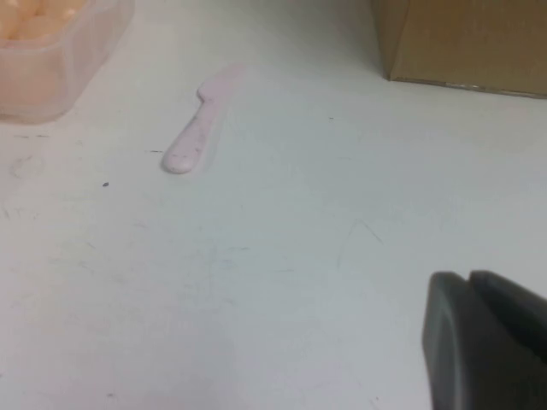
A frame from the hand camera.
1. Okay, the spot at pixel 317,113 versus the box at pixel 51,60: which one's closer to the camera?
the box at pixel 51,60
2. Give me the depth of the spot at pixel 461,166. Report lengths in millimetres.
about 382 millimetres
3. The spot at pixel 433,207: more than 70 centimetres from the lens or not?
no
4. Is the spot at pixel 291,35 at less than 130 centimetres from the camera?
yes
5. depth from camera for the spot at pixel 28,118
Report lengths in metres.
about 0.370 metres
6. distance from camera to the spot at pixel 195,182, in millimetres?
about 340 millimetres
